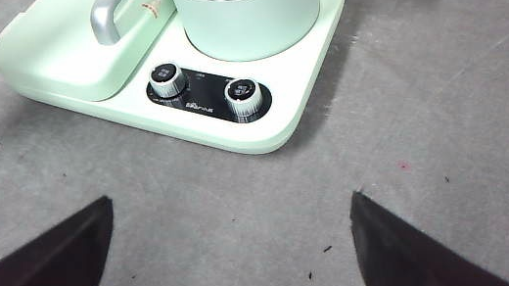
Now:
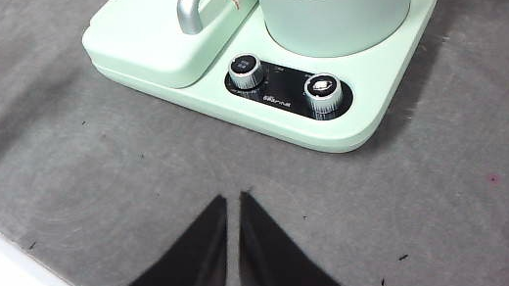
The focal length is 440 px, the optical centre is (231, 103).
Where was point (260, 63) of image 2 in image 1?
[181, 70]
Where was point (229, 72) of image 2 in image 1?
[150, 82]
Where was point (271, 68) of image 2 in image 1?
[192, 74]
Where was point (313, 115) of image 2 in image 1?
[235, 118]
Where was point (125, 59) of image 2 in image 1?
[39, 74]
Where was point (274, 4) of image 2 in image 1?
[191, 11]
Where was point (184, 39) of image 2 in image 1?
[101, 50]
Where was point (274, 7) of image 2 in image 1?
[192, 14]
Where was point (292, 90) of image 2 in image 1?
[213, 96]
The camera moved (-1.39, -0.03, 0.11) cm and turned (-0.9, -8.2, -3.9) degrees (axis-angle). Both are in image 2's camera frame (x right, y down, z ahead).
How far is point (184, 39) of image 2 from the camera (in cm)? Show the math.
Same point in image 1: (101, 50)
Lens distortion: small
Corrected for the turn = (101, 50) rotated by (0.9, 8.2, 3.9) degrees = (171, 38)
Disparity in x = 171 - 184 = -13 px
Pixels from centre = 171 - 231 = -60 px
Depth = (focal length × move right - pixels from centre × move ahead) / disparity = (440 × (-1.39) - (-60) × 0.11) / (-13) = (-611.6 - (-6.6)) / (-13) = -605 / (-13) = 46.5 cm
